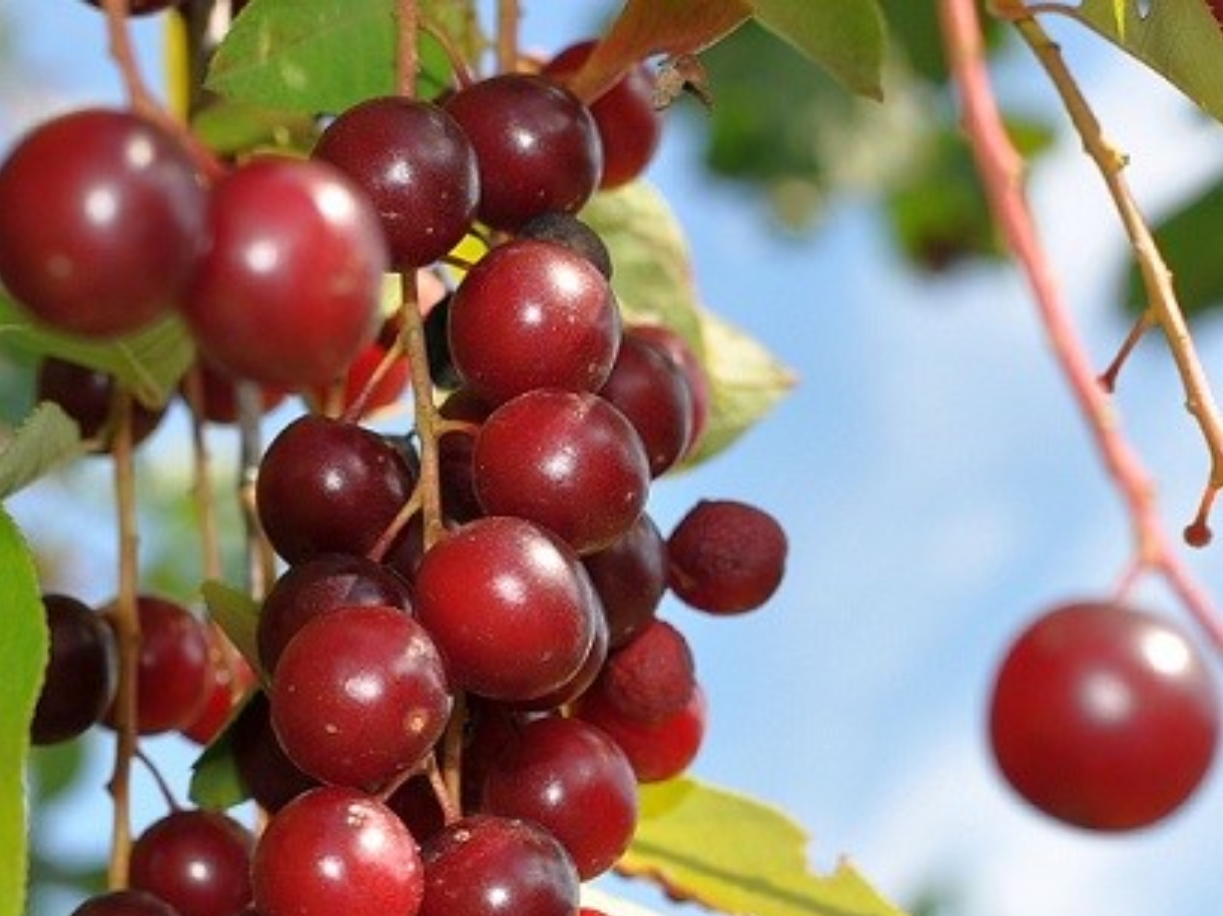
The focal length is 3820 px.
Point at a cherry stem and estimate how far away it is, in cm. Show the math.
Pixel: (124, 653)
Opposite edges: (118, 887), (124, 406)
Size in pixels = √((124 - 118)² + (887 - 406)²) = 481 px
Real size ≈ 3.1 cm
Depth = focal length · real size / size in pixels = 3820 · 3.1 / 481 = 24.6 cm
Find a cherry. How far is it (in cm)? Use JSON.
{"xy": [286, 274], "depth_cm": 15.9}
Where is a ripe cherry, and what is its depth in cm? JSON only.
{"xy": [97, 220], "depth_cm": 15.6}
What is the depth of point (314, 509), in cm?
21.4
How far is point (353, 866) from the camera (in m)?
0.194
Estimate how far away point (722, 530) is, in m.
0.231
